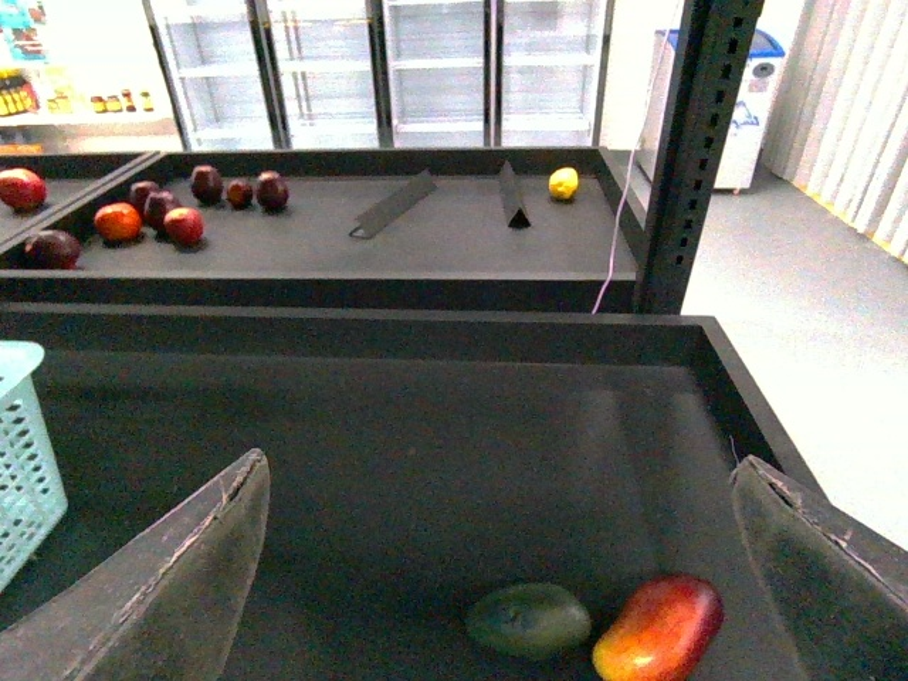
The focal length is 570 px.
Tell me whether the orange-red fruit seen at column 667, row 624 is left or right of the end effector.
right

Tell me whether the green fruit seen at column 525, row 620 is left or right of the end effector.
right

What's the approach-axis offset to the orange-red fruit seen at column 667, row 624 from the fingertips? Roughly is fine. Say it as you would aloud.
twenty centimetres

Measure how far the orange-red fruit seen at column 667, row 624 sits above or below the gripper's centerline in the wrist view. Roughly is fine. Say it as you would aloud.
down: thirty-five centimetres

Project the fingertip-to-green fruit seen at column 525, row 620 vector onto the approach axis: how long is it? Roughly is fine. Say it as you would aloud.
twenty-one centimetres

